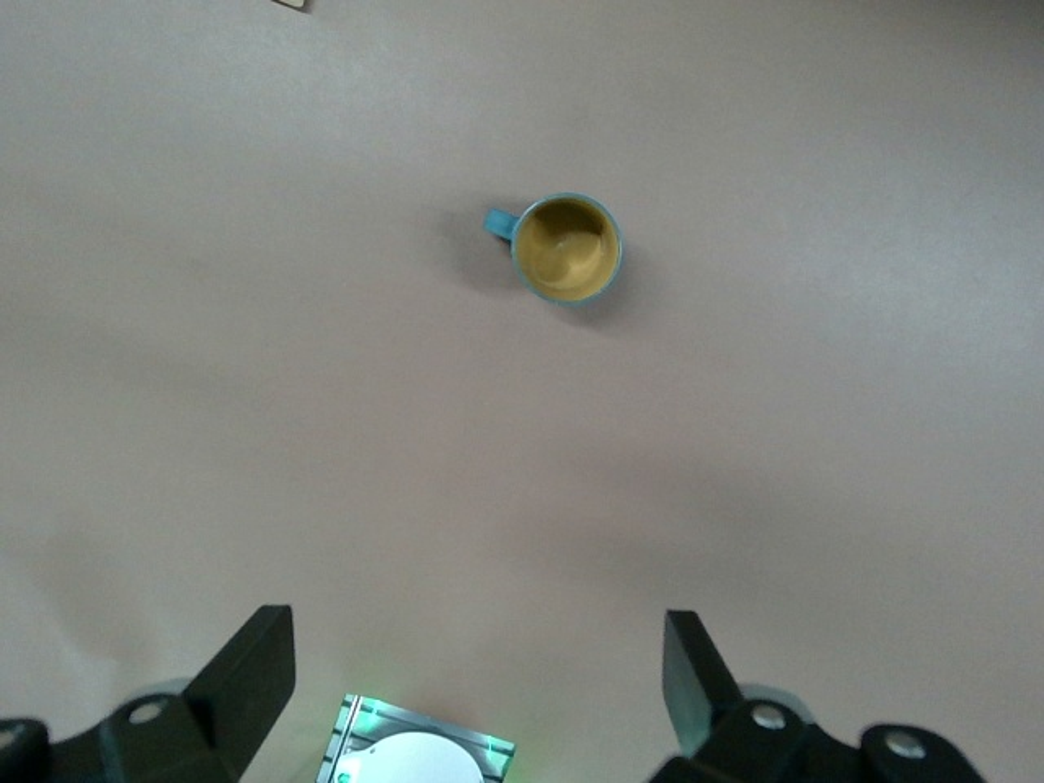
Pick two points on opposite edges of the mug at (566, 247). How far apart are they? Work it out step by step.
True span ≈ 8.9 cm
Edges: (535, 202), (600, 295)
Span in pixels = sqrt((600 - 535)^2 + (295 - 202)^2) = 113 px
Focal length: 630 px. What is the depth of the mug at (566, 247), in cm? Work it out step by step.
Depth = focal length * true span / span in pixels = 630 * 8.9 / 113 = 49.6 cm
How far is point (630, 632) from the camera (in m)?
0.653
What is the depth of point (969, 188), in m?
0.542
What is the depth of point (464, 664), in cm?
66.6
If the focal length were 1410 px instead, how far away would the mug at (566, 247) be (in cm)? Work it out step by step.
Depth = focal length * true span / span in pixels = 1410 * 8.9 / 113 = 111.1 cm
